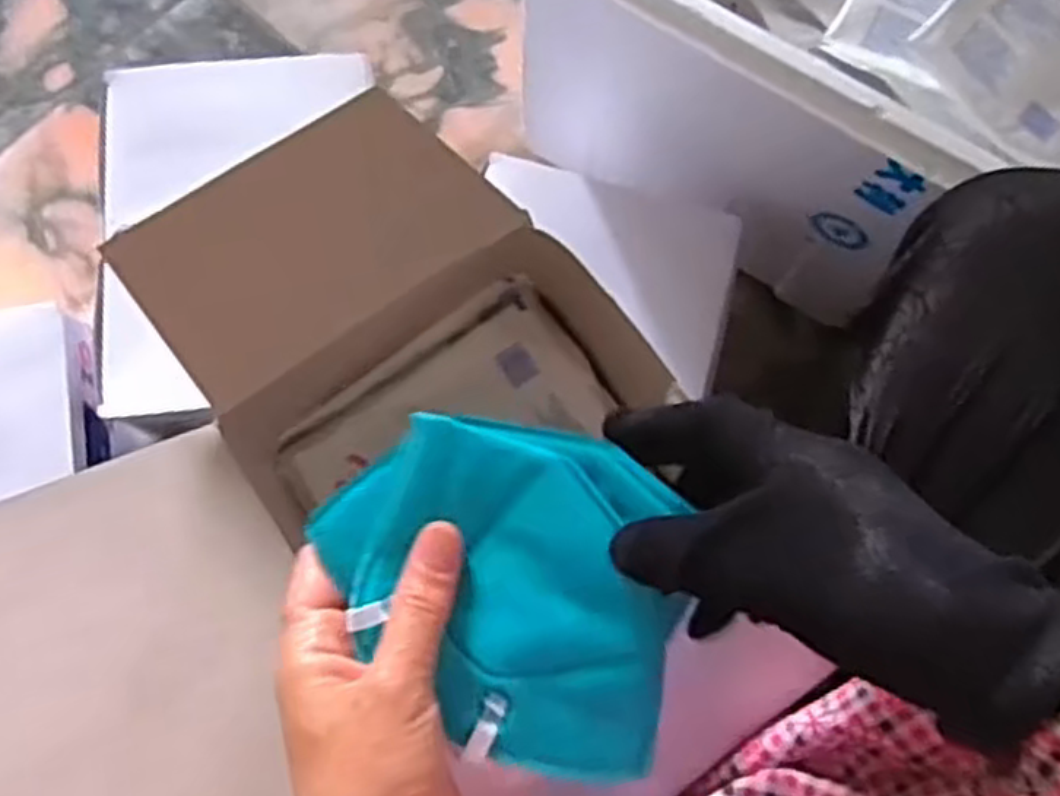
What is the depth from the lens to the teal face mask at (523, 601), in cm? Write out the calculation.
Edge pixels: (316, 510), (694, 510)
True size across the line of sight ~ 13.9 cm
Size in the image = 694 - 316 = 378 px
Focal length ~ 1030 px
Distance from the camera = focal length * true size / size in the image = 1030 * 13.9 / 378 = 37.9 cm
